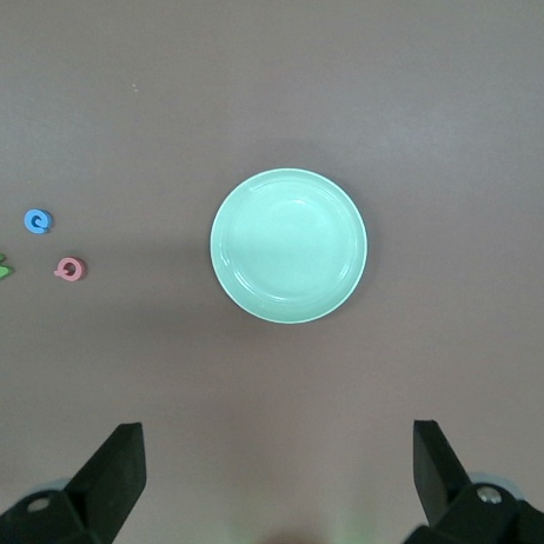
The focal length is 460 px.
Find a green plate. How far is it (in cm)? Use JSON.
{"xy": [289, 232], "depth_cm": 59.4}
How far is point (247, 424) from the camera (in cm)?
64.8
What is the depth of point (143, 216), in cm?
60.0
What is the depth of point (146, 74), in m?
0.57
